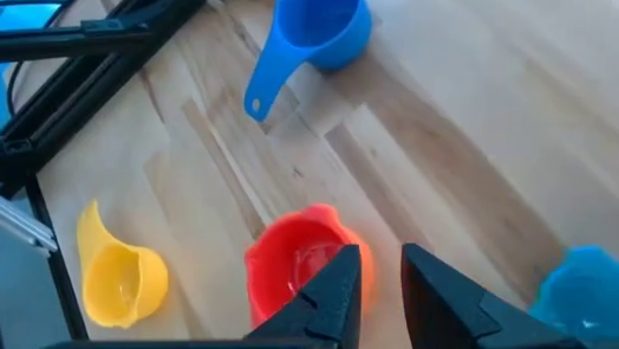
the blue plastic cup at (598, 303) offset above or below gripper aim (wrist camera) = down by 8.2 cm
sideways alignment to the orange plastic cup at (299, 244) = left by 4.7 cm
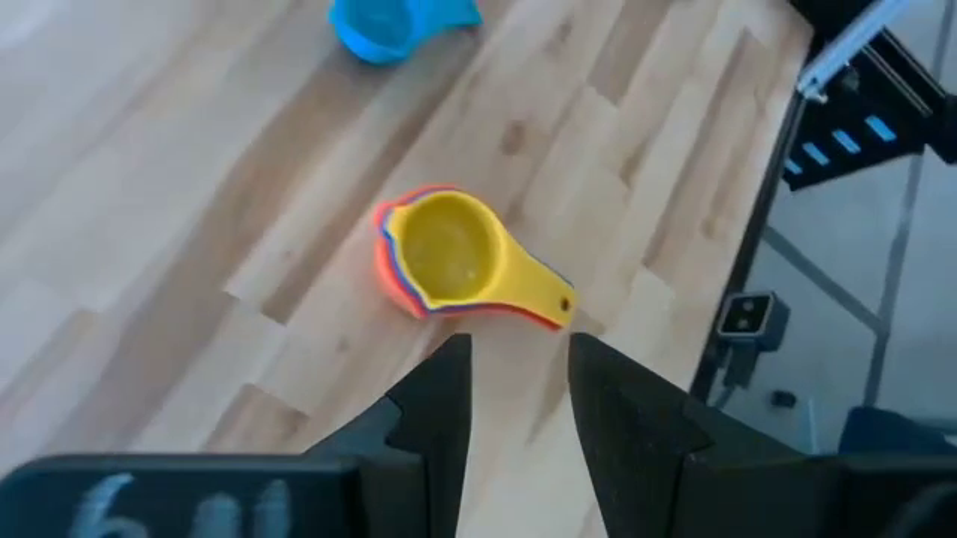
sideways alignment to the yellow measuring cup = left by 2.8 cm
